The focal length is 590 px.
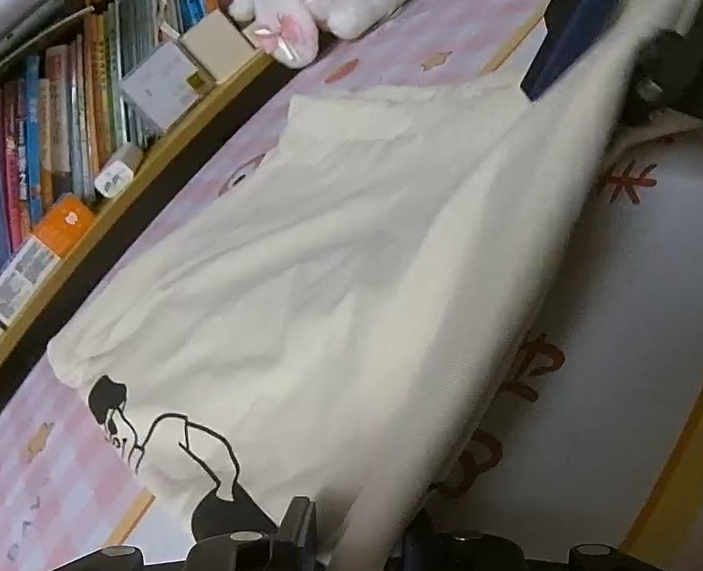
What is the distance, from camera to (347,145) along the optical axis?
327mm

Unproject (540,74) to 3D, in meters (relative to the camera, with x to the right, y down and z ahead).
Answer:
(0.061, -0.071, 0.178)

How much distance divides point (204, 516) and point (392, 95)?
0.240m

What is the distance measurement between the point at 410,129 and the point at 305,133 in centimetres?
9.5

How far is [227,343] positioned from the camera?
24.5 cm

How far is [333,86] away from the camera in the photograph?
502 mm

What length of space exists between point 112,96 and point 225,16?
0.506ft

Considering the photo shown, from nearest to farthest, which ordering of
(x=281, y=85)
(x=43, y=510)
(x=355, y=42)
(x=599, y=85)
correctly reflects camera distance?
(x=599, y=85)
(x=43, y=510)
(x=355, y=42)
(x=281, y=85)

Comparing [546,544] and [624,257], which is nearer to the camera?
[546,544]

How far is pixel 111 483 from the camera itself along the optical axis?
0.280 metres

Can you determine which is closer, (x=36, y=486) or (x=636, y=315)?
(x=636, y=315)

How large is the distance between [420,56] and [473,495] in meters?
0.364

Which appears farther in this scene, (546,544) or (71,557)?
(71,557)

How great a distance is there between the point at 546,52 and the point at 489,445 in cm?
12.5

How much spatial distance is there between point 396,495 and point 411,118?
21.6 cm

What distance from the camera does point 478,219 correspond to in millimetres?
160

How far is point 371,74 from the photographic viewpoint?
1.519 ft

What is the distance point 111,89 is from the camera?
1.966 ft

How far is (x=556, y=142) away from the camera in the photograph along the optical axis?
0.513 ft

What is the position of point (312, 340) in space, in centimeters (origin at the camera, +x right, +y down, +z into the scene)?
(-1.4, 1.9, 20.6)

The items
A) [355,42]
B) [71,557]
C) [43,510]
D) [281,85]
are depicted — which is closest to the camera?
[71,557]

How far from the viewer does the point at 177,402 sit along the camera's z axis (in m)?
0.243

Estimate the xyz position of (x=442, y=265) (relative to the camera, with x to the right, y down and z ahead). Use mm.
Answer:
(25, -6, 162)
